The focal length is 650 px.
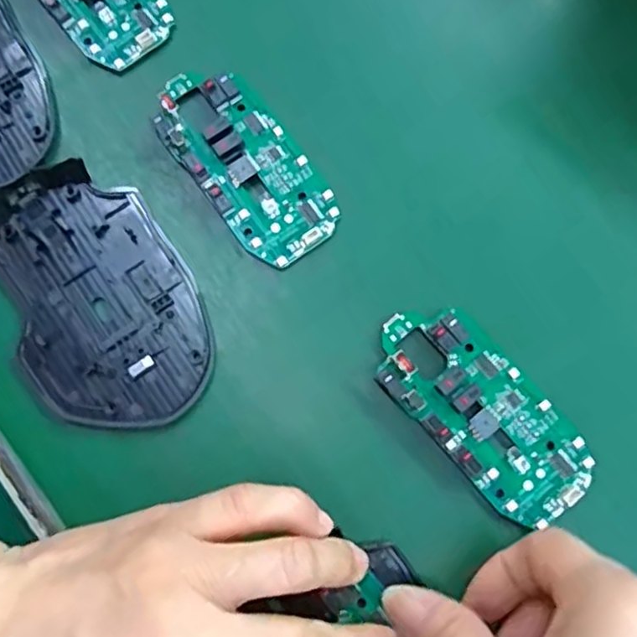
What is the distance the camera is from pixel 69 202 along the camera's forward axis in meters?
0.28

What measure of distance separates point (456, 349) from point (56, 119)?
0.665ft

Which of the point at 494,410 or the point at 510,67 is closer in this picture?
the point at 494,410

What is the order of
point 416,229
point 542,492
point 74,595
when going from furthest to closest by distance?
point 416,229
point 542,492
point 74,595

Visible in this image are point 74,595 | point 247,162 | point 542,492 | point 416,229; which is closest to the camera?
point 74,595

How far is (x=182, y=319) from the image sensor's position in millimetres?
269

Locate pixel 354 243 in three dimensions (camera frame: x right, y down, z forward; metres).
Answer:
(0.029, -0.059, 0.508)

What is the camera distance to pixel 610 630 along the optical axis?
17.9 centimetres

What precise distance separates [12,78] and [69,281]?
10.0 cm

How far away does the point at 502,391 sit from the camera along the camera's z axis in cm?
26.2

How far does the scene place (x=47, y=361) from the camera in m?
0.26

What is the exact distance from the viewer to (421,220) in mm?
497

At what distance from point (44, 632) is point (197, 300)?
134mm

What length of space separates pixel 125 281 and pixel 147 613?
0.446 feet

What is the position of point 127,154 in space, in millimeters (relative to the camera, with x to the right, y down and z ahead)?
(-85, -73, 286)

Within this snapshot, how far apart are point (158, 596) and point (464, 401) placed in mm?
132

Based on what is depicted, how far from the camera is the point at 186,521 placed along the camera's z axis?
0.21 meters

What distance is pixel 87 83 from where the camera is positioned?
0.29 m

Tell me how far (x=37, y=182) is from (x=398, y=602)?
22.3cm

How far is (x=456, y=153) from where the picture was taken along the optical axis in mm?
468

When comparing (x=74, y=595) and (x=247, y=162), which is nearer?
(x=74, y=595)

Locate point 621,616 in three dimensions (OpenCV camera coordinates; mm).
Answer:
(84, 83, 181)

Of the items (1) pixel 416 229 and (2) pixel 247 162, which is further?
(1) pixel 416 229
